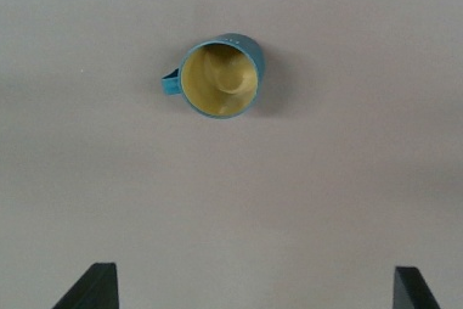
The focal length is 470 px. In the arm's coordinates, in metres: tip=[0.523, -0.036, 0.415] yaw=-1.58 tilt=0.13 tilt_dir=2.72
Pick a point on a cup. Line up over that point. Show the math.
Cup: pixel (219, 76)
Where the gripper would land: (296, 74)
Offset right in the image ≈ -0.093 m
Offset up in the image ≈ -0.001 m
Image right, in the arm's axes = (cos(yaw), sin(yaw)) = (cos(-1.58), sin(-1.58)) = (-0.009, -1.000)
Image up, in the arm's axes = (-sin(yaw), cos(yaw)) = (1.000, -0.009)
Move = offset right · image right + offset up · image up = -0.093 · (-0.009, -1.000) + (-0.001) · (1.000, -0.009) = (0.000, 0.093) m
Goal = tip + move = (0.523, -0.036) + (0.000, 0.093) = (0.523, 0.057) m
Length of the move = √(0.000² + 0.093²) = 0.093 m
Lined up before moving (within 0.02 m)? 0.093 ≥ 0.02, so no
